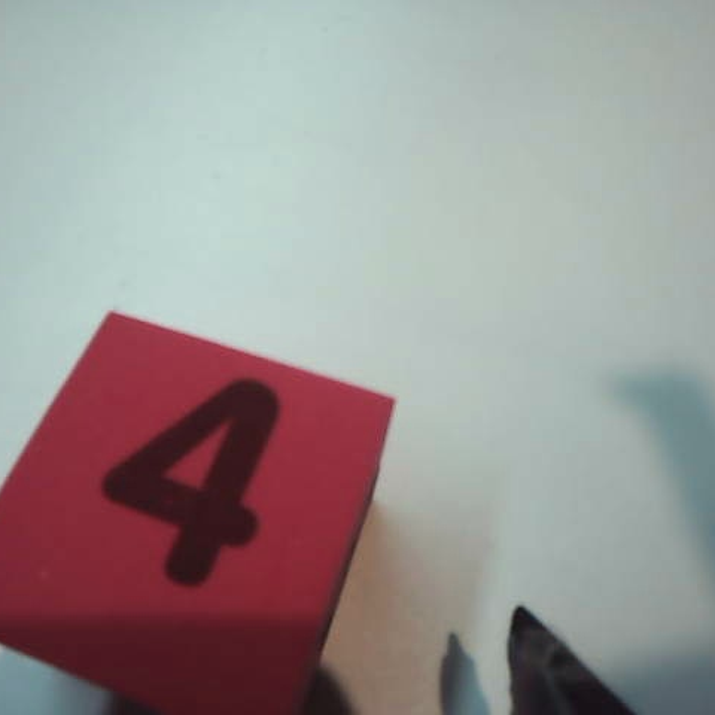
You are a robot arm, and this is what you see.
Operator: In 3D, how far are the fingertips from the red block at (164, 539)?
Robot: 20 millimetres
